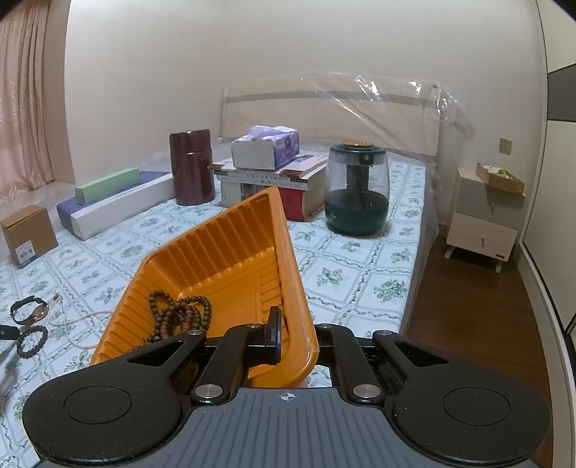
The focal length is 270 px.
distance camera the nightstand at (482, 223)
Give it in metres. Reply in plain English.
The depth of the nightstand at (482, 223) is 1.115 metres.
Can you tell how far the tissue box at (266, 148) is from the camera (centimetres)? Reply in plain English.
The depth of the tissue box at (266, 148) is 48.1 centimetres.
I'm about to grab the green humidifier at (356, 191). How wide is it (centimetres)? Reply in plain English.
The real width of the green humidifier at (356, 191) is roughly 11.8 centimetres.
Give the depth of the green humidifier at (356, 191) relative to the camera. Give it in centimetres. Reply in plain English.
The green humidifier at (356, 191) lies at roughly 44.2 centimetres from the camera.
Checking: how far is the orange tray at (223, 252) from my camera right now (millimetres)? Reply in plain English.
The camera sees the orange tray at (223, 252) at a depth of 332 millimetres.
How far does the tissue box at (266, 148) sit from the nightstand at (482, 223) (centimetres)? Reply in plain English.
The vector from the nightstand at (482, 223) to the tissue box at (266, 148) has a length of 122.0 centimetres.
